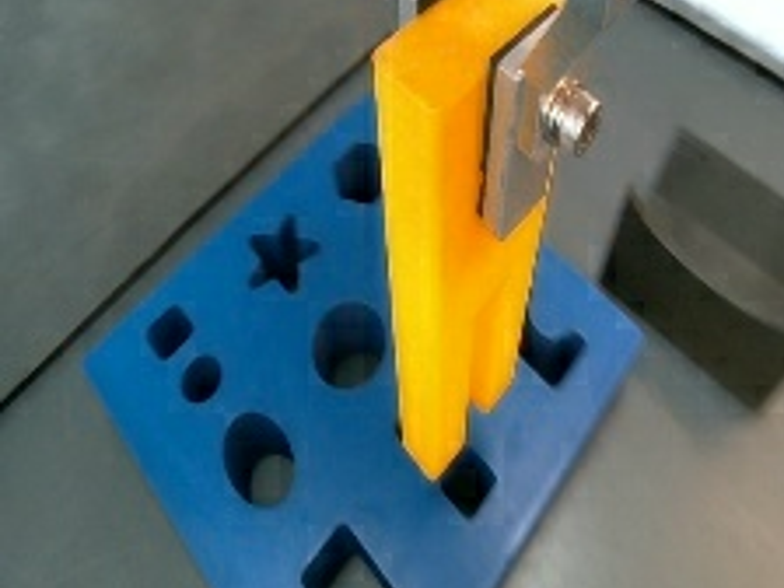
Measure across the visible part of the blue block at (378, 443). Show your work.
Actual size ≈ 22.7 cm
Opposite edges: (184, 268), (509, 561)
Size in the image = √((509 − 184)² + (561 − 268)²) = 438 px
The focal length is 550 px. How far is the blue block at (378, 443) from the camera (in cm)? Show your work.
Depth = focal length × actual size / size in the image = 550 × 22.7 / 438 = 28.5 cm
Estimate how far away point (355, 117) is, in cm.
38.7
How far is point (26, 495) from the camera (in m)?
0.325
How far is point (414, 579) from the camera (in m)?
0.258
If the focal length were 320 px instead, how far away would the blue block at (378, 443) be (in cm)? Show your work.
Depth = focal length × actual size / size in the image = 320 × 22.7 / 438 = 16.6 cm
